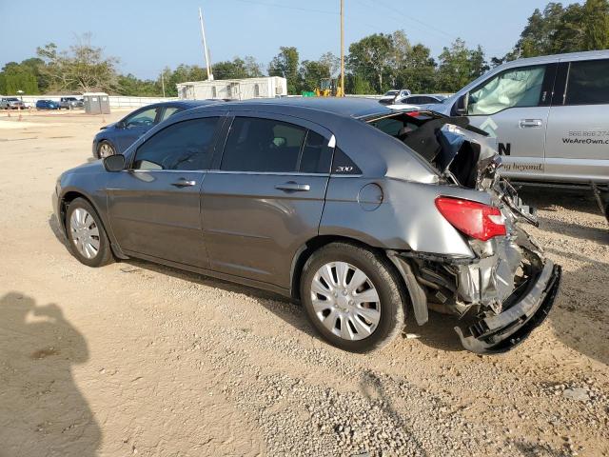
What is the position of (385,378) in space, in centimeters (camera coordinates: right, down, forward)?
(51, 95, 293)

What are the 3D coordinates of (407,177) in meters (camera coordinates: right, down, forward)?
(0.64, -0.32, 2.89)

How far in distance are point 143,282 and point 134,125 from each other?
7.50 meters

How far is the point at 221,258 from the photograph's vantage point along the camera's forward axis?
374cm

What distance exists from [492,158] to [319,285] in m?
1.53

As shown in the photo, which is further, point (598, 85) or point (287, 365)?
point (598, 85)

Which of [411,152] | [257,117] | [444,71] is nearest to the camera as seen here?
[411,152]

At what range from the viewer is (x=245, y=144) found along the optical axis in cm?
361

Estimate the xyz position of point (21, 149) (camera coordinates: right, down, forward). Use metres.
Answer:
(-9.72, -2.69, 15.95)

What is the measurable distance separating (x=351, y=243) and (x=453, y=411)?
116 cm

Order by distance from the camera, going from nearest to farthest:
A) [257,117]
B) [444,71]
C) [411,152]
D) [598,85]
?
[411,152] → [257,117] → [598,85] → [444,71]

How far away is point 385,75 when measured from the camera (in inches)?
3125

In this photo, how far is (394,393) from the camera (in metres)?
2.79

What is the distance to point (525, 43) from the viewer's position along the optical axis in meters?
57.9

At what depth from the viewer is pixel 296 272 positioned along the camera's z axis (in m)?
3.38

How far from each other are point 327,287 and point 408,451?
1152 millimetres

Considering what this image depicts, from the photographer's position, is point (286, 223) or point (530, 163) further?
point (530, 163)

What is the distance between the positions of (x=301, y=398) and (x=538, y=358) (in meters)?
1.61

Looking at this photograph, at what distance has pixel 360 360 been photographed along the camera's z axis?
3.13 meters

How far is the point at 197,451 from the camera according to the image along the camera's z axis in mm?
2375

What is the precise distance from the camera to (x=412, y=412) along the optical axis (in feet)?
8.59

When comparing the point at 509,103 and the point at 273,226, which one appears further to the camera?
the point at 509,103

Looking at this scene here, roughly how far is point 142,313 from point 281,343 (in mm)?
1289
